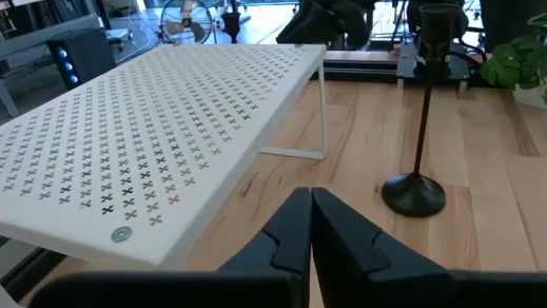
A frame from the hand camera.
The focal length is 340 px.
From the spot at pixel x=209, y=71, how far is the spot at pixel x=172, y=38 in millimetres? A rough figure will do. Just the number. 3737
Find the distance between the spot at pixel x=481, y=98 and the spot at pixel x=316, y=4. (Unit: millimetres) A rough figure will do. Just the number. 352
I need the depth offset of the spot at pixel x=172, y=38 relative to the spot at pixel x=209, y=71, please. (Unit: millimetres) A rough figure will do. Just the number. 3386
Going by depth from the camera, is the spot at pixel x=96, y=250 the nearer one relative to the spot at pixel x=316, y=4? Yes
